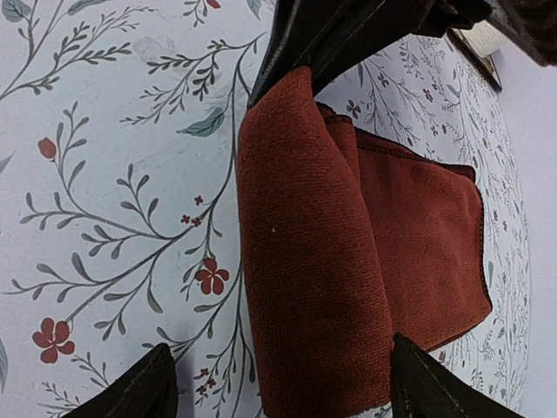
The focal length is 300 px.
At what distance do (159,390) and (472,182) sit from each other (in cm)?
29.1

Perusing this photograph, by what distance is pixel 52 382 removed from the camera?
0.078 metres

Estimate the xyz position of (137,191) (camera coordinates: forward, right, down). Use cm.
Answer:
(11.5, -6.0, -0.7)

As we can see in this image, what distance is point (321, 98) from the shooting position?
182mm

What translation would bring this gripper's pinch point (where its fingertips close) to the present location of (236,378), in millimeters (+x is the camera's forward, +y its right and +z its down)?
(24, -21, 24)

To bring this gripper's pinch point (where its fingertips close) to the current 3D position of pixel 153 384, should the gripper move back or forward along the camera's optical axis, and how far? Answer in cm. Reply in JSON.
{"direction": "back", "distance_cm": 1.9}

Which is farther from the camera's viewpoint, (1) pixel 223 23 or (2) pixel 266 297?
(1) pixel 223 23

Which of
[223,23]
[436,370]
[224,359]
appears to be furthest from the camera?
[223,23]

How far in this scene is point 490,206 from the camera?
300 mm

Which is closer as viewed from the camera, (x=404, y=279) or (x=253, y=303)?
(x=253, y=303)

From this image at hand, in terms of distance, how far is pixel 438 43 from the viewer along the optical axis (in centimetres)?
34.5

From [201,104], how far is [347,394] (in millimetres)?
140

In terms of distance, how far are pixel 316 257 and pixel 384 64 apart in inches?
8.63

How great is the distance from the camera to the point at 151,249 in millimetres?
113

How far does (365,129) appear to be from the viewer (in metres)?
0.197

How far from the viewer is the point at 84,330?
0.091 metres

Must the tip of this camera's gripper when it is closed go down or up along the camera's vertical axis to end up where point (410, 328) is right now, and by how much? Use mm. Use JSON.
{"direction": "down", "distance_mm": 27}

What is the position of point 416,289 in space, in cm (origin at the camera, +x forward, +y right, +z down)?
(17.9, 9.1, 5.5)

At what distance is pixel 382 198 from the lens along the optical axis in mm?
182

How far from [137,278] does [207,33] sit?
0.448 feet

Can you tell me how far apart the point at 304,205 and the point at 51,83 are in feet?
0.416

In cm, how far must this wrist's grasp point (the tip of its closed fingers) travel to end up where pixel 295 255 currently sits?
3.7

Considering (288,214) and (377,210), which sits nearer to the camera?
(288,214)

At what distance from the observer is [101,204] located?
106 mm

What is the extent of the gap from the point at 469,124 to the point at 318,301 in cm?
35.4

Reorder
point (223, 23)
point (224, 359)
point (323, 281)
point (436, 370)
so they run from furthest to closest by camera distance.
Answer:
point (223, 23)
point (224, 359)
point (323, 281)
point (436, 370)

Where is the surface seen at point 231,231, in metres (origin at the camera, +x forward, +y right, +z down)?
(0.132, -0.022, 0.011)
